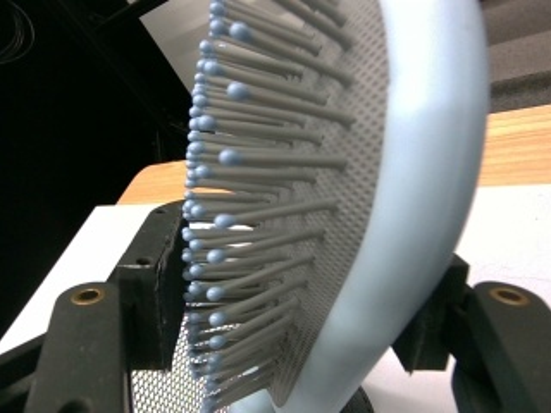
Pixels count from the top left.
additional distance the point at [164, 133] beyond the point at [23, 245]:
28.6 cm
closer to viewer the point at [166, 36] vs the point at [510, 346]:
The point at [510, 346]
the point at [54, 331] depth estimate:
5.8 cm
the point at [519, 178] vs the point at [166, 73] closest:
The point at [519, 178]
